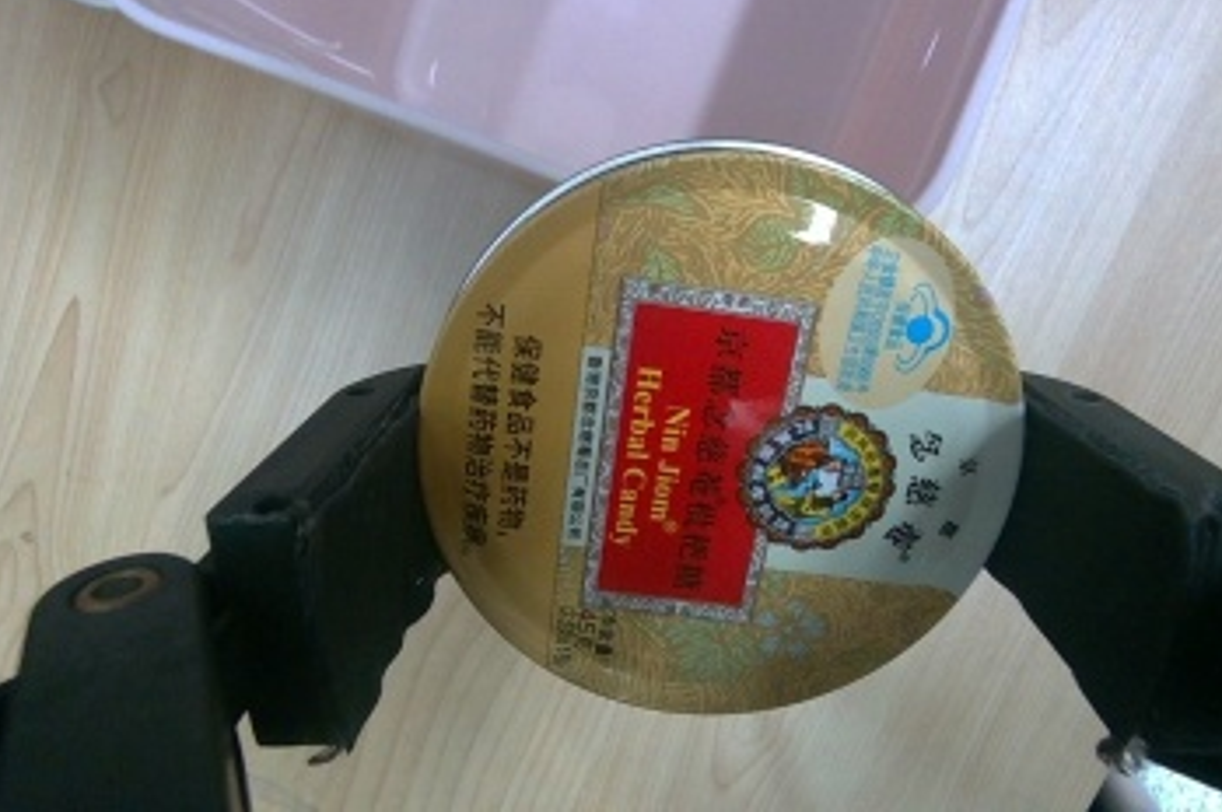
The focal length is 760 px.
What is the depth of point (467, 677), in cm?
28.3
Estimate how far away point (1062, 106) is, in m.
0.238
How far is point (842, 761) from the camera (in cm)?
27.4
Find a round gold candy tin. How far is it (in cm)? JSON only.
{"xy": [719, 425], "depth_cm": 8.4}
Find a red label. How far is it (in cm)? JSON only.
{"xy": [709, 362], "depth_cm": 8.2}
